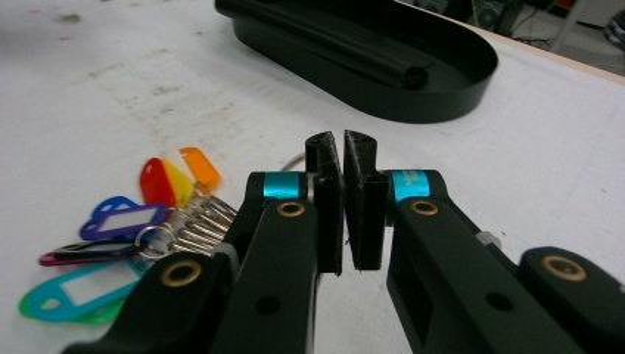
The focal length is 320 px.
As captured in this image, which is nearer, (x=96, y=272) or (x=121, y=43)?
(x=96, y=272)

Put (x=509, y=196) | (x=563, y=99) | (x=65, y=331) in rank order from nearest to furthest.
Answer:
(x=65, y=331)
(x=509, y=196)
(x=563, y=99)

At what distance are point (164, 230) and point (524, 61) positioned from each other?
37.8cm

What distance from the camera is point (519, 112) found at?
27.1cm

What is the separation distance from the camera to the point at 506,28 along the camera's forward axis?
1507 millimetres

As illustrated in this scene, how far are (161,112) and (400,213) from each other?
0.763 ft

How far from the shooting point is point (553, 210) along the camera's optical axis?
199mm

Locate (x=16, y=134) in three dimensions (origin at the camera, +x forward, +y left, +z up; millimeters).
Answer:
(229, 213, 31)

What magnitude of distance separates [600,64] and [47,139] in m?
2.316

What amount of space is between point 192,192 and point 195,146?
0.051m

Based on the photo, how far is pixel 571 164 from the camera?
0.229 metres

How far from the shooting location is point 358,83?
24.8 cm

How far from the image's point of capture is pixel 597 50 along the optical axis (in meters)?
1.782

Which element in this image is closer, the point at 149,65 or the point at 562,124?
the point at 562,124

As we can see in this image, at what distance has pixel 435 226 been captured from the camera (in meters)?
0.071

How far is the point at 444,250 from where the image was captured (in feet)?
0.209

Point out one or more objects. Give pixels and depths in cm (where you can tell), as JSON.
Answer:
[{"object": "ring", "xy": [297, 158]}, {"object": "tags", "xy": [118, 221], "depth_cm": 16.3}]

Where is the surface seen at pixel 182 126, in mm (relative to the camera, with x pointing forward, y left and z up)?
(242, 98, 39)
